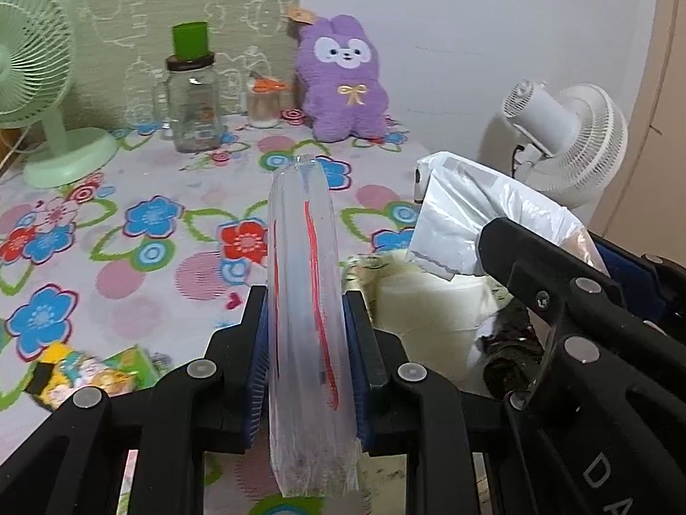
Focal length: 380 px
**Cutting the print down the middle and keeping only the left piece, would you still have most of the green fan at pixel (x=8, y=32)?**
yes

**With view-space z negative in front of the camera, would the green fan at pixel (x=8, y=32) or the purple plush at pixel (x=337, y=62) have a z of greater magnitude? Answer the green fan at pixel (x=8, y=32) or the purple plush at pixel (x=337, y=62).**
the purple plush

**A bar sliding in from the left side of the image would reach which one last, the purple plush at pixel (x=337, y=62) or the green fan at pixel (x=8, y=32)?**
the purple plush

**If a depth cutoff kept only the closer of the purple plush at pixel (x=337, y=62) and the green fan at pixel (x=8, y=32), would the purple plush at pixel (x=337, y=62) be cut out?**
yes

